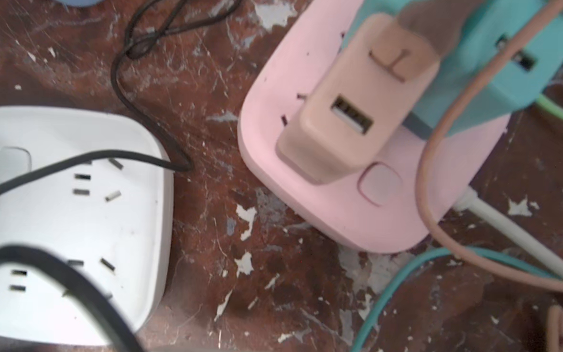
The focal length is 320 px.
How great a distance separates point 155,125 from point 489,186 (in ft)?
0.576

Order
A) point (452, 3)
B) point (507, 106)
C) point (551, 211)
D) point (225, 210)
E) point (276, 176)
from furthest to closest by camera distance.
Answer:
point (551, 211)
point (225, 210)
point (276, 176)
point (507, 106)
point (452, 3)

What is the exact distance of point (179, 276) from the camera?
15.9 centimetres

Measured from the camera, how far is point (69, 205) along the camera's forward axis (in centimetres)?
12.5

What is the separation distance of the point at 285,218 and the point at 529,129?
132 mm

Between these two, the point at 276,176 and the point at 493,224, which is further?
the point at 493,224

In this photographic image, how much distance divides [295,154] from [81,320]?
0.363 ft

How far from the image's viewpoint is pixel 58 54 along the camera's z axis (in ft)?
0.528

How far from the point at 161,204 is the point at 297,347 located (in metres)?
0.100

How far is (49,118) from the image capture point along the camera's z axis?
0.129 metres

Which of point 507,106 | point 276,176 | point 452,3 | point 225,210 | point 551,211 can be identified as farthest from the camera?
point 551,211

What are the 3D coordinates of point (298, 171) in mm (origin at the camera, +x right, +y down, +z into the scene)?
(6, -1, 136)

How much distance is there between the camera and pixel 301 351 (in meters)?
0.167

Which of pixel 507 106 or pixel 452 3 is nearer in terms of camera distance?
pixel 452 3

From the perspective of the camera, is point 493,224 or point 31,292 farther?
point 493,224

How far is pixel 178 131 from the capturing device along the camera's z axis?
0.551 ft

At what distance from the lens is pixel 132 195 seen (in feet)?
0.430

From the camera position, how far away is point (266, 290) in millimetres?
167

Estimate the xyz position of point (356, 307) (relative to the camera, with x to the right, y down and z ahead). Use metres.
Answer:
(0.037, 0.065, 0.174)

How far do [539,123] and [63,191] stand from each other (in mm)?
237

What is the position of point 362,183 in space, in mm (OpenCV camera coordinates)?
(32, 4, 149)

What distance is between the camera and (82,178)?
0.420 ft
